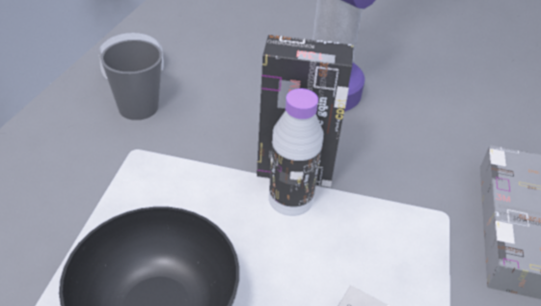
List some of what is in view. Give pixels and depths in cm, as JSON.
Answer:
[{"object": "box", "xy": [310, 74], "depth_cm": 54.6}, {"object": "bowl", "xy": [149, 284], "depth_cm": 54.3}, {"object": "bottle", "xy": [295, 154], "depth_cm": 55.2}]

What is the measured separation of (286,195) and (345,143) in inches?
5.79

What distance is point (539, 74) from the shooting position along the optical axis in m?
0.838

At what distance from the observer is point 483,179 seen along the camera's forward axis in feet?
2.159

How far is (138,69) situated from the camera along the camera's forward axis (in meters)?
0.727

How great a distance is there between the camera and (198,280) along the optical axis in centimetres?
54.5

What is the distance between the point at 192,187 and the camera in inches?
25.14

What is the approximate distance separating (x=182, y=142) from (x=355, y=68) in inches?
10.03

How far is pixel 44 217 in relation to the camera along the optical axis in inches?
23.61

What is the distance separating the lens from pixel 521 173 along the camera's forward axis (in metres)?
0.628

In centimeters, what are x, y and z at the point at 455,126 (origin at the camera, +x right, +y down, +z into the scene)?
(24.3, -3.4, 74.0)

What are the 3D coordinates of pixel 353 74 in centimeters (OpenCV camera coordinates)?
(11.1, -10.4, 75.3)

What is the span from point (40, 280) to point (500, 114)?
1.965 ft

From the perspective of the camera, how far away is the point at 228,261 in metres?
0.525
